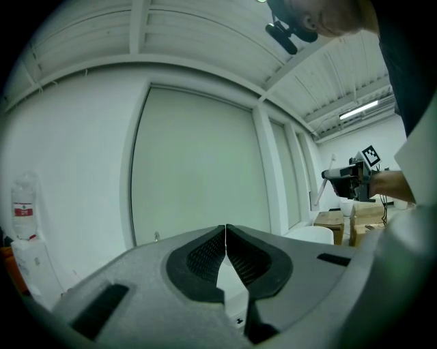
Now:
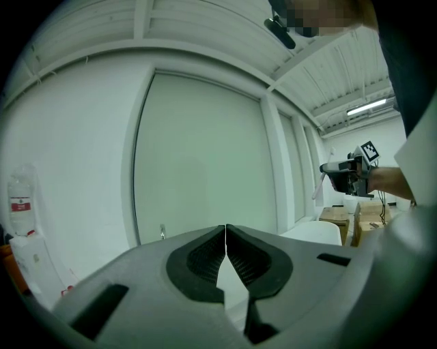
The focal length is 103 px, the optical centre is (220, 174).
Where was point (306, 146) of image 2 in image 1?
[299, 152]
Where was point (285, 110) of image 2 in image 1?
[277, 118]
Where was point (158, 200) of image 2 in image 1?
[154, 207]
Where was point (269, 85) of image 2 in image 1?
[260, 95]
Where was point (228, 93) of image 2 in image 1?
[221, 104]
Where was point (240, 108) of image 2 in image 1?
[232, 119]
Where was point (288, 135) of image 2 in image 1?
[281, 143]
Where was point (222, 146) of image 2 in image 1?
[214, 156]
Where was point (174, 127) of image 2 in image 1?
[168, 139]
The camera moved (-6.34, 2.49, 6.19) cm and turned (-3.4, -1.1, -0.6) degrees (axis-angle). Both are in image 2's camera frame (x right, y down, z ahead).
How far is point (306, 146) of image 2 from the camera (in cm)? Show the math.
Same point in image 1: (299, 152)
Lens distortion: too large to triangulate
Depth ~ 169.9 cm
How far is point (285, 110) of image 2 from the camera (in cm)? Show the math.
Same point in image 1: (277, 118)
Lens distortion: too large to triangulate
Depth ~ 167.8 cm
